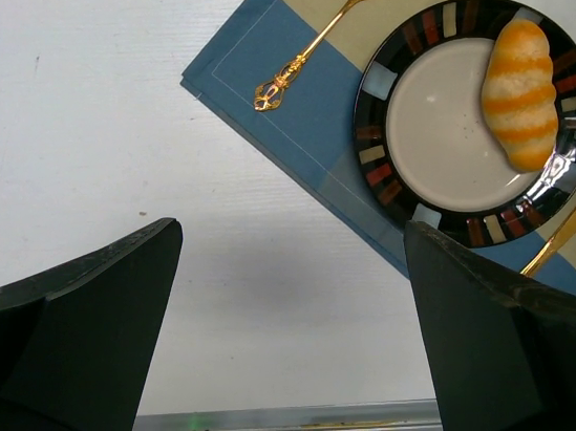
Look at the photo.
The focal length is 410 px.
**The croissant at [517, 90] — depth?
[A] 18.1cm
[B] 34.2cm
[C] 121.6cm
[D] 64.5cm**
B

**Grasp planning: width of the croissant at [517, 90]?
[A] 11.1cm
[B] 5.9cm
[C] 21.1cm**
B

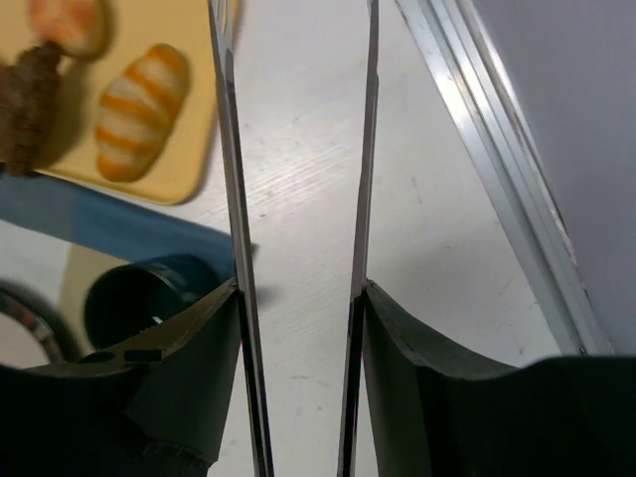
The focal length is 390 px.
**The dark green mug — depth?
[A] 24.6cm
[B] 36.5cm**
B

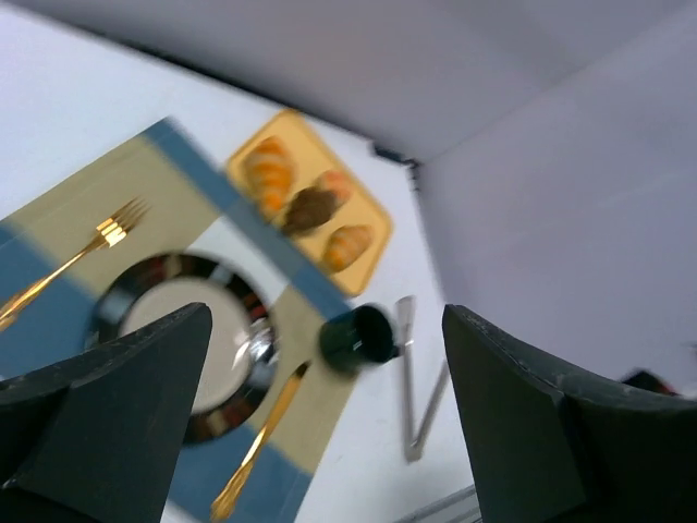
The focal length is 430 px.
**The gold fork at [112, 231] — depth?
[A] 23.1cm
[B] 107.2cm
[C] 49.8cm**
C

